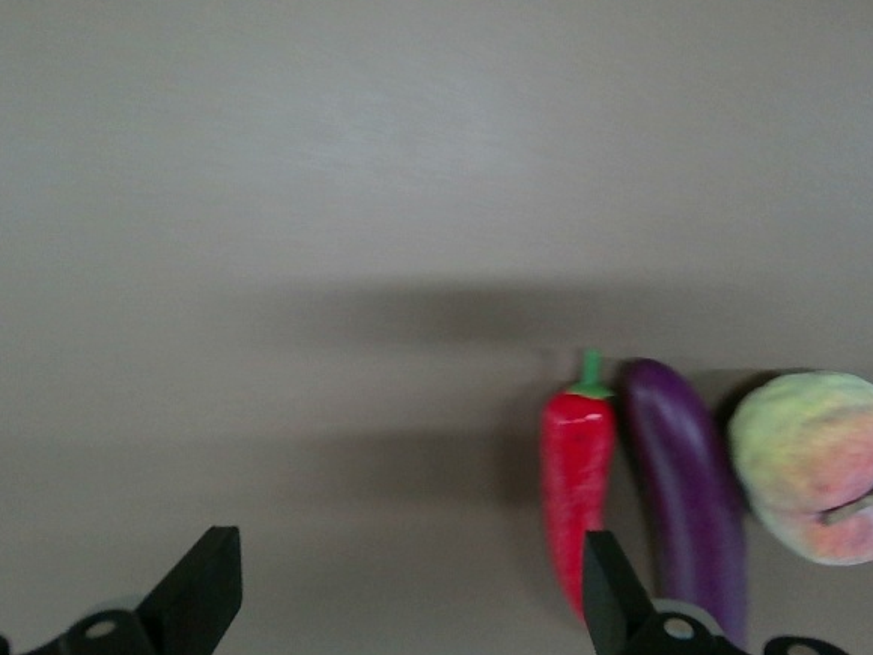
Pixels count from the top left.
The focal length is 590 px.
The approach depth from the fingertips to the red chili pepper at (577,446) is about 0.10 m.
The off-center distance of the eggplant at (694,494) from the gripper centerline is 0.12 m right.
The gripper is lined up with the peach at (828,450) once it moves 0.16 m right and 0.01 m up.
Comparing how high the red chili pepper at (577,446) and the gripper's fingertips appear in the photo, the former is higher.
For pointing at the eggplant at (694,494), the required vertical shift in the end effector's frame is down.
